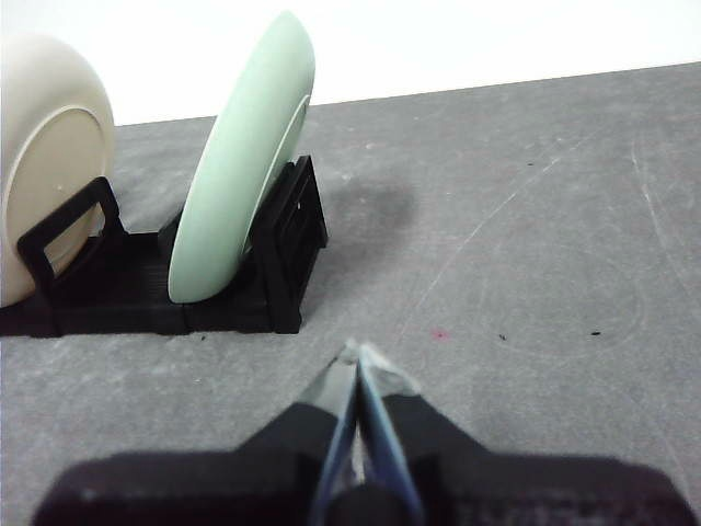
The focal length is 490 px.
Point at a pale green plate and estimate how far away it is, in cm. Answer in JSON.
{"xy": [236, 176], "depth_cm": 24.2}
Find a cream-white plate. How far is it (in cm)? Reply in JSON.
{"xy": [49, 153], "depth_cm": 32.7}
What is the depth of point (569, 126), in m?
0.550
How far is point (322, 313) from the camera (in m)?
0.341
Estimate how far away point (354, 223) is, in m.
0.440
